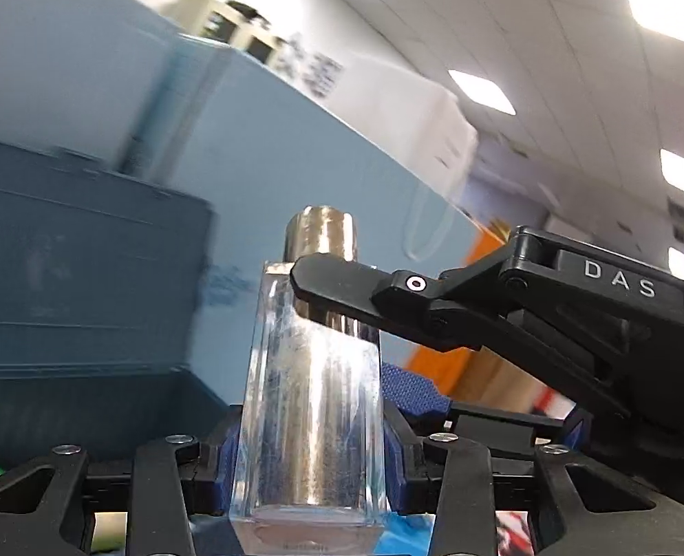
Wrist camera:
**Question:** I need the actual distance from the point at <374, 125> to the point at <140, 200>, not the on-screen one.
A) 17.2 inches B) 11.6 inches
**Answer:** B

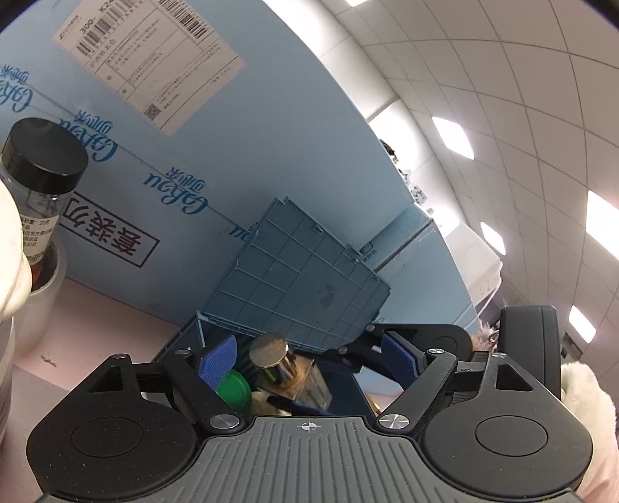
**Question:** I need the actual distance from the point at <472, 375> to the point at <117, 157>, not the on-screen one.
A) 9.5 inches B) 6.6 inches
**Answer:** A

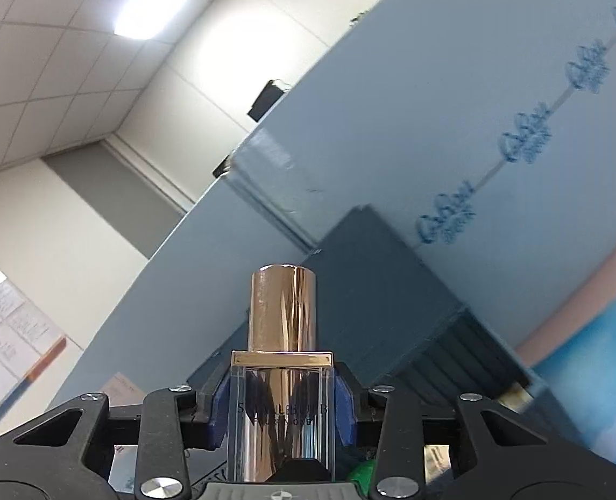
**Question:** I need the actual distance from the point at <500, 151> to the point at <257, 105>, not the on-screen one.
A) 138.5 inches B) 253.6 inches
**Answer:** A

